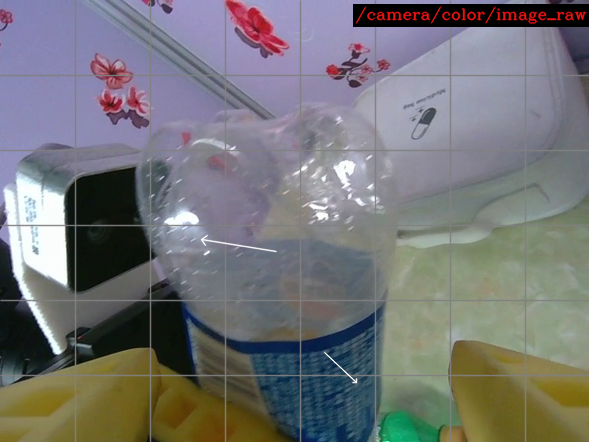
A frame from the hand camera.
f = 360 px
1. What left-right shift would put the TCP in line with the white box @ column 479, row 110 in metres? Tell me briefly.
From here, 0.174 meters right.
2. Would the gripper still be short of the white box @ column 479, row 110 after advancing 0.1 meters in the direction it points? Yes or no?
Yes
